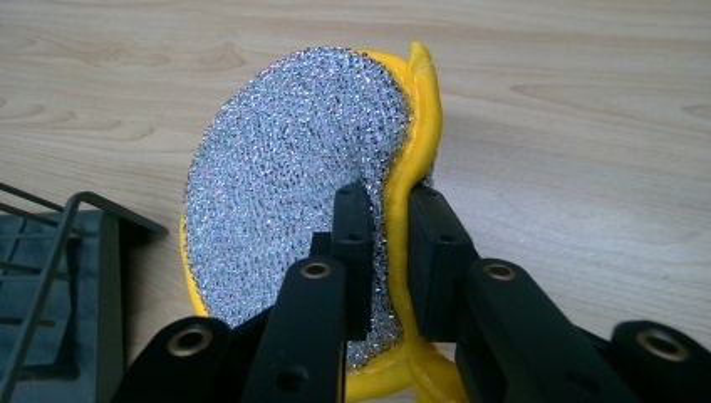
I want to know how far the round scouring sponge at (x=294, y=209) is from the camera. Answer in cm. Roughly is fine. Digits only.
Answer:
12
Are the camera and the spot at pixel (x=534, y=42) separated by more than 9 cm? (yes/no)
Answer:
Yes.
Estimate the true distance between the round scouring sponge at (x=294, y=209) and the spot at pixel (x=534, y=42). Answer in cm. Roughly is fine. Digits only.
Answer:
17
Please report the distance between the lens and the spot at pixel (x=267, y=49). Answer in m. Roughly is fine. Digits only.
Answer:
0.25
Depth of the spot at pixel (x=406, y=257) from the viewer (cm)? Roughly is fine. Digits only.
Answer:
10
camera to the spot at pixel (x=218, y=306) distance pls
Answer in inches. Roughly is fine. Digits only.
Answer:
5
